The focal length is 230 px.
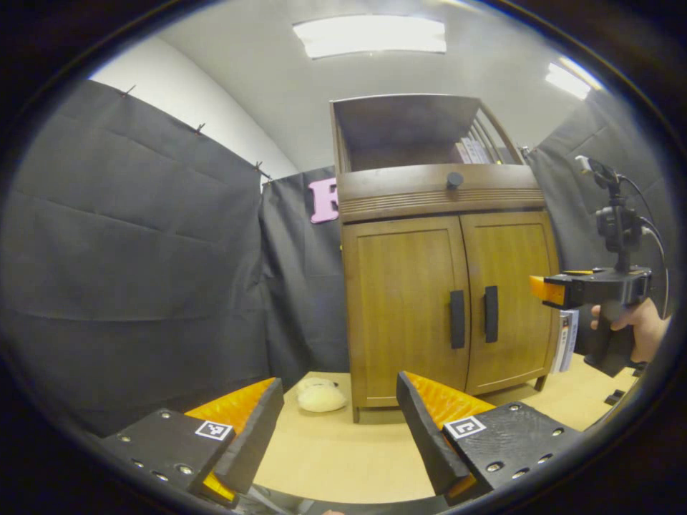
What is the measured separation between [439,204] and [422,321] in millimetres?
266

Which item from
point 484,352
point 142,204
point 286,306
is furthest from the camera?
point 286,306

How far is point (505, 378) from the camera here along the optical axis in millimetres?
340

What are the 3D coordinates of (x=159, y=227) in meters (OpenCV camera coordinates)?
(-0.804, -0.156, 0.763)

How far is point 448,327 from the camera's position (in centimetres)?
38.9

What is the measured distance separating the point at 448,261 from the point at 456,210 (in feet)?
0.41

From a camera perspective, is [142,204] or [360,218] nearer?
[360,218]

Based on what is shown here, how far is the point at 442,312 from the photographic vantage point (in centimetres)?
39.7

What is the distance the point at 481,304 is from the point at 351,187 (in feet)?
1.25

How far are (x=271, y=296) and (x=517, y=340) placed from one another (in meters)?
1.15

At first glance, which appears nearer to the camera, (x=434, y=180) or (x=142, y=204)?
(x=434, y=180)

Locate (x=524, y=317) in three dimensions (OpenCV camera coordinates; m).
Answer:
(0.382, 0.141, 0.355)

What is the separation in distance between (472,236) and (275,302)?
3.521 ft

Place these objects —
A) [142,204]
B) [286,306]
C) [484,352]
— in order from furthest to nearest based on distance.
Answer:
[286,306] → [142,204] → [484,352]

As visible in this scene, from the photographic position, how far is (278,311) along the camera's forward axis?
3.912 feet

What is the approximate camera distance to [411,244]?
1.411 feet

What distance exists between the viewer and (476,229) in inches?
15.69

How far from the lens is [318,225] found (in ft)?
4.00

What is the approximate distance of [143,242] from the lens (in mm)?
672

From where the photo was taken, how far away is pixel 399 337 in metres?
0.41

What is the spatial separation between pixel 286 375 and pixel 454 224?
1.24m

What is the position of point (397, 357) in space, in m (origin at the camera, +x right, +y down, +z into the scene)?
(0.110, 0.227, 0.409)
